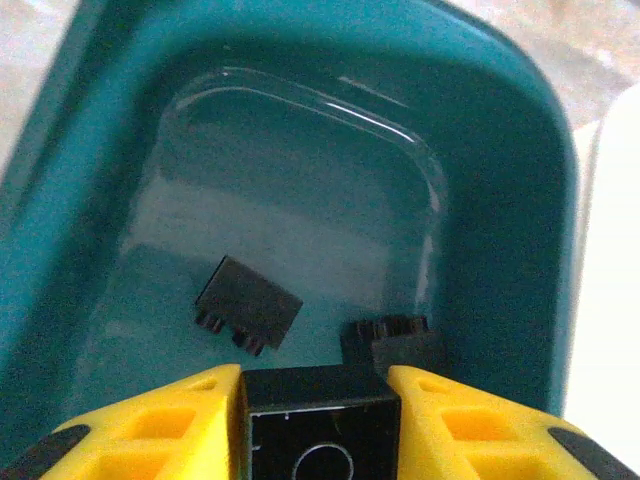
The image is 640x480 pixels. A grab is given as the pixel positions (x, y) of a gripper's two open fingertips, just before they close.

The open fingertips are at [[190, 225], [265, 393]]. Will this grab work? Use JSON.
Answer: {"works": true}

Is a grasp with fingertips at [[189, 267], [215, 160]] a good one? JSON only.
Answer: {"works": false, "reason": "finger_hits_object"}

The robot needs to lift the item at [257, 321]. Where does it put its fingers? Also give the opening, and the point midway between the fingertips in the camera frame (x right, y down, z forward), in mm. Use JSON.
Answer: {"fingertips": [[208, 362], [270, 255]], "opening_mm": 47, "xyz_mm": [-28, 25, 154]}

